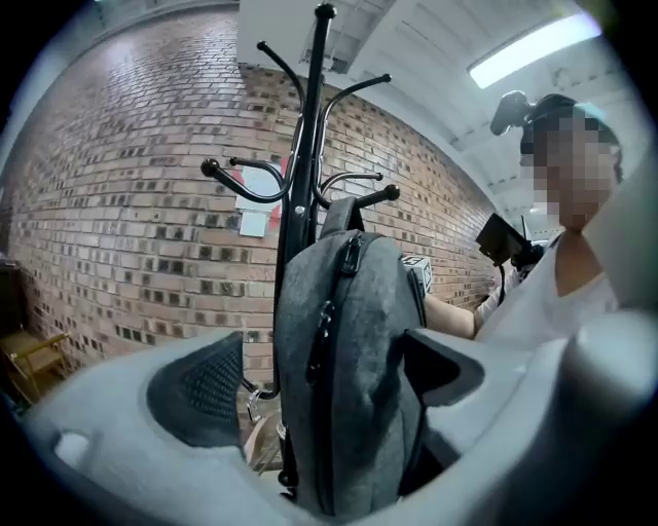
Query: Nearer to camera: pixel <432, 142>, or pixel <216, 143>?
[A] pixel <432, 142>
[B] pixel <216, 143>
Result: B
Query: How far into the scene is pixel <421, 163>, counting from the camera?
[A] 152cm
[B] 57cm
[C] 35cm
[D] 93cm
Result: D
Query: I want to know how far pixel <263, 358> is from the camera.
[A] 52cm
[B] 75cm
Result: A
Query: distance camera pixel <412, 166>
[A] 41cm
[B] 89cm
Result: B
